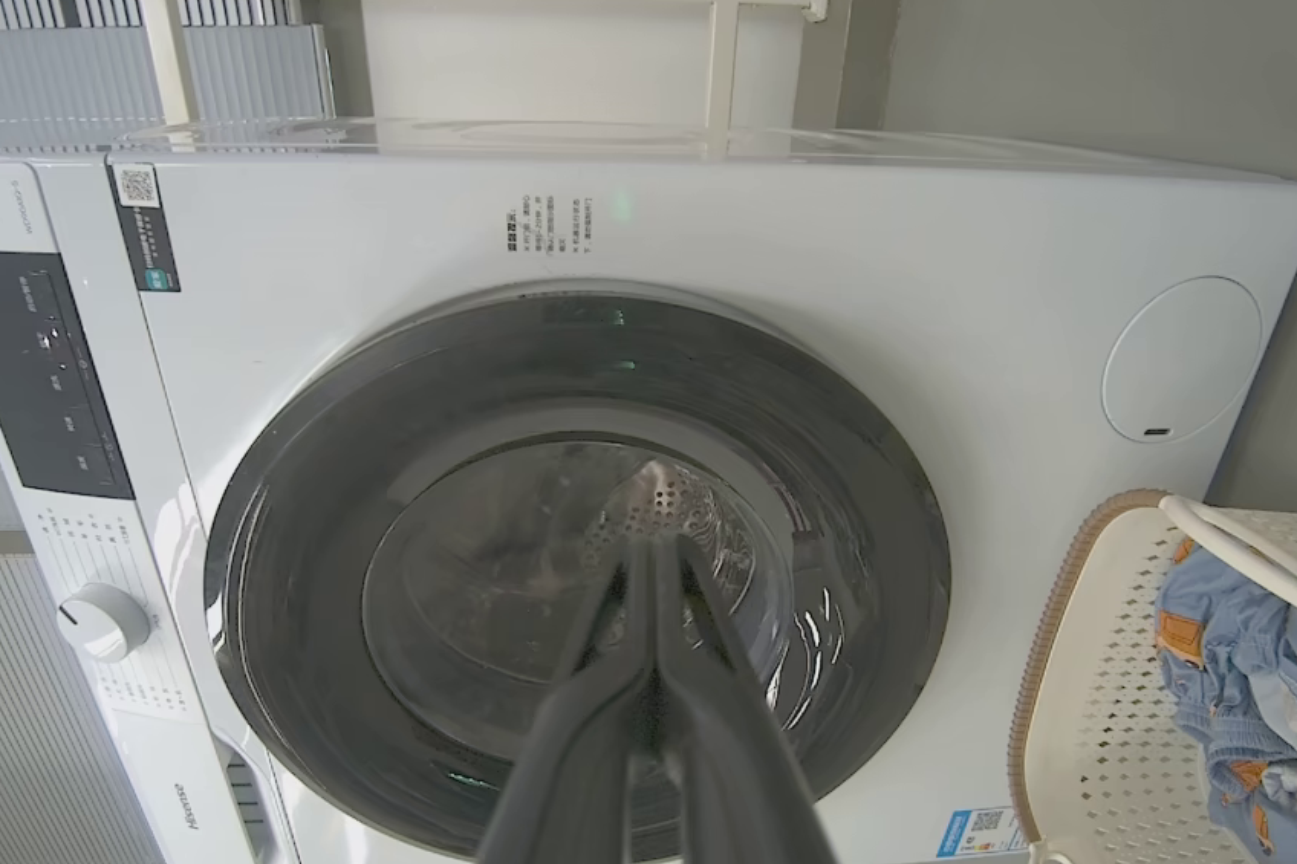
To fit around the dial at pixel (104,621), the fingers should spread 2 in.
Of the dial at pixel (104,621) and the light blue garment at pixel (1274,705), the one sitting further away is the dial.
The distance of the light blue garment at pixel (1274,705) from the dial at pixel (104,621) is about 27 in.
